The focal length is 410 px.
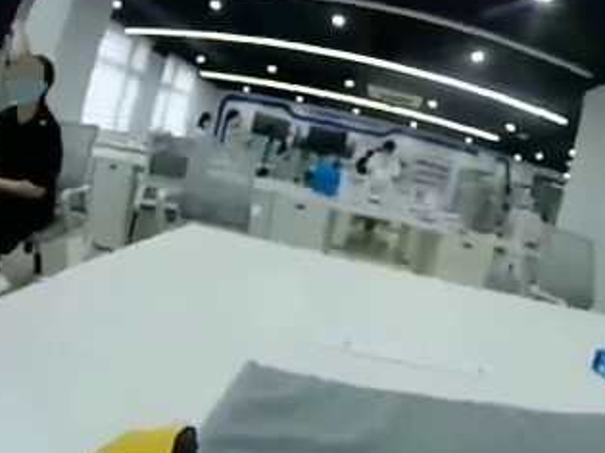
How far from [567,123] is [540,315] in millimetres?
4950

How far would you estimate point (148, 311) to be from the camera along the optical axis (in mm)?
541

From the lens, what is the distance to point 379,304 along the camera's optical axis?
79.0cm

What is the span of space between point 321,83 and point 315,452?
576.2 cm

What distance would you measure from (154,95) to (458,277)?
5542mm

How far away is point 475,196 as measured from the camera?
348.0cm

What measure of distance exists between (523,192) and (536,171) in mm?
388

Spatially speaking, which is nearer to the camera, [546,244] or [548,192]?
[546,244]

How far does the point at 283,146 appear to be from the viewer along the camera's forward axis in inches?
221.92

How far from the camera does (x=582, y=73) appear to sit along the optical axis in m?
3.414

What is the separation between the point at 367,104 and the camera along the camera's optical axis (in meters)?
5.443

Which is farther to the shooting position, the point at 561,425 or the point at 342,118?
the point at 342,118

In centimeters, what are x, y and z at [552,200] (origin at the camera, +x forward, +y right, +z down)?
(489.0, 342.1, -42.9)

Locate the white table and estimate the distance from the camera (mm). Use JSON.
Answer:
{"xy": [156, 338], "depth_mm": 469}

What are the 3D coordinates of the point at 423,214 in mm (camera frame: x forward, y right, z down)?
(3384, 1030, -115)

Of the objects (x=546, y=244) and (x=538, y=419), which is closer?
(x=538, y=419)

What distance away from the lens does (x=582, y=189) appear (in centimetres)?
338.8

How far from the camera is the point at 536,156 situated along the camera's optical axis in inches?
203.83

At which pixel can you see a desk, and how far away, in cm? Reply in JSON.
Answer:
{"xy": [118, 342], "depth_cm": 43.5}
